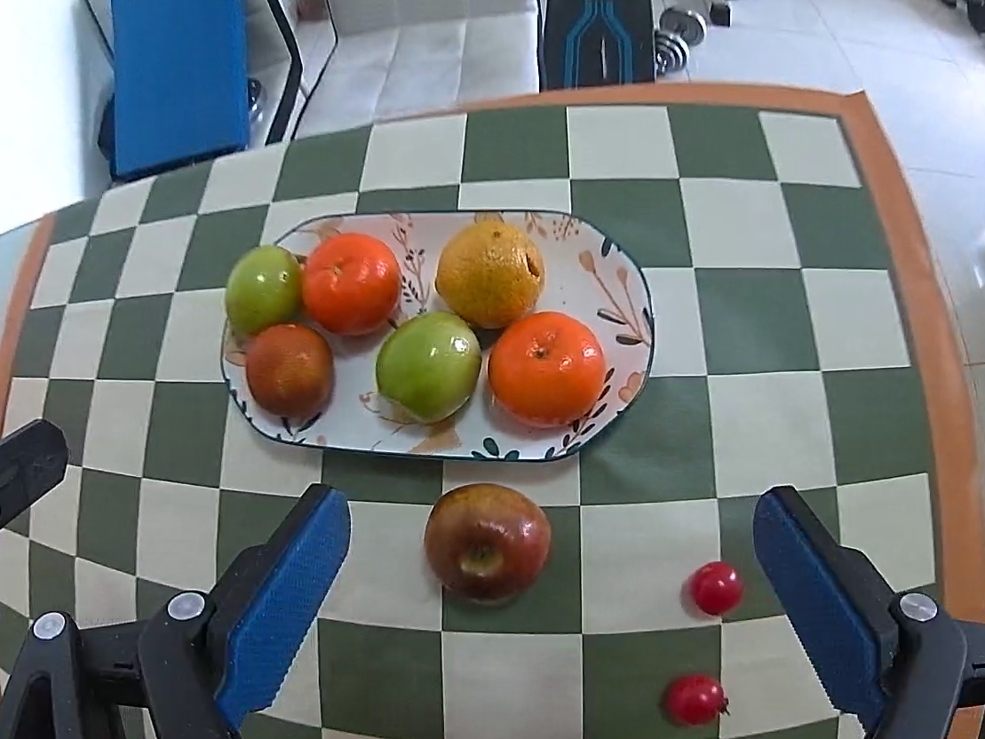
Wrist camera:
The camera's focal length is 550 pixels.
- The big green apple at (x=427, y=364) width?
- Somewhere near 5.4 cm.
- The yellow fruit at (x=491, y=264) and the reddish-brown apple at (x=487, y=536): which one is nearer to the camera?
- The reddish-brown apple is the nearer one.
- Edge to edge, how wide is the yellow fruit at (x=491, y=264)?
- 5.9 cm
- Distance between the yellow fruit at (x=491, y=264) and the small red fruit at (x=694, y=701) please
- My estimate is 26.4 cm.
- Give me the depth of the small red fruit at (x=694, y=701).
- Approximately 24.1 cm.
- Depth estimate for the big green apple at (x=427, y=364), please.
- Approximately 28.2 cm.
